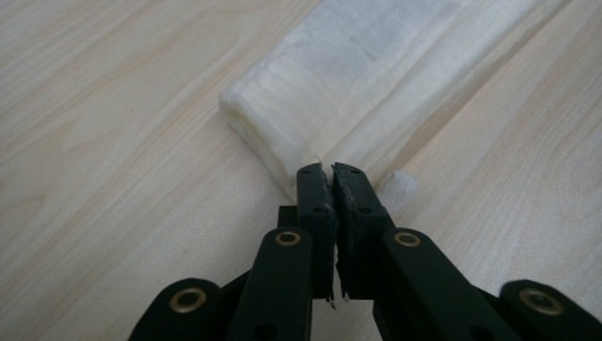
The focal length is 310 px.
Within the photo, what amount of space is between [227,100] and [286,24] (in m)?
0.06

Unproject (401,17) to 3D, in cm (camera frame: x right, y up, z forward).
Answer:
(4.9, 7.6, 15.1)

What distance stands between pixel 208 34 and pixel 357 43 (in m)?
0.08

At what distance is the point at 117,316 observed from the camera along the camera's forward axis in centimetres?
11.7

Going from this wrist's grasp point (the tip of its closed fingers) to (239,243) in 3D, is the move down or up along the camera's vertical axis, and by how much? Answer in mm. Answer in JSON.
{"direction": "down", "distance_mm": 22}

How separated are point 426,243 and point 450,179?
64 mm

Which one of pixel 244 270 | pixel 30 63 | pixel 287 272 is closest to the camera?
pixel 287 272

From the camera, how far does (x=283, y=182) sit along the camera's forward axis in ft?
0.39

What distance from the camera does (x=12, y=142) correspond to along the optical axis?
14.6 centimetres

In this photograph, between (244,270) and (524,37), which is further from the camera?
(524,37)

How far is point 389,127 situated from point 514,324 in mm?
91

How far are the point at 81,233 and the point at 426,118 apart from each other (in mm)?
155

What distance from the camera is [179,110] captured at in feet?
0.48

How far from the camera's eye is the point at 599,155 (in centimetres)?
12.3

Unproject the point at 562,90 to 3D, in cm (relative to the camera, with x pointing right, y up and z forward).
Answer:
(11.5, 3.5, 13.4)

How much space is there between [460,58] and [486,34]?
0.02m

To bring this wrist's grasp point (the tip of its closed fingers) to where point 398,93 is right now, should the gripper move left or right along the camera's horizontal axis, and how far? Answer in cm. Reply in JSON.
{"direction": "right", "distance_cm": 3.4}

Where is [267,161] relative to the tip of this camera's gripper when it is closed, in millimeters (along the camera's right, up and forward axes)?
(-23, 11, 12)

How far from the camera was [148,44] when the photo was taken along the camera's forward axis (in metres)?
0.16

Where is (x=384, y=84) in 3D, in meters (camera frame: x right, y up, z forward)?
(0.038, 0.039, 0.140)

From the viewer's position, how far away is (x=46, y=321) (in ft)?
0.39

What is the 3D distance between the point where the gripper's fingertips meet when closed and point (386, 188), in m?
0.03

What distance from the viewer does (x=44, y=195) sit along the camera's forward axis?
136mm

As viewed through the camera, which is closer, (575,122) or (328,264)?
(328,264)

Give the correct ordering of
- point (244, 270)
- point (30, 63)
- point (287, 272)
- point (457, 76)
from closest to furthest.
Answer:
point (287, 272) < point (244, 270) < point (457, 76) < point (30, 63)

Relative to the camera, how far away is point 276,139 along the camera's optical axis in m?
0.12
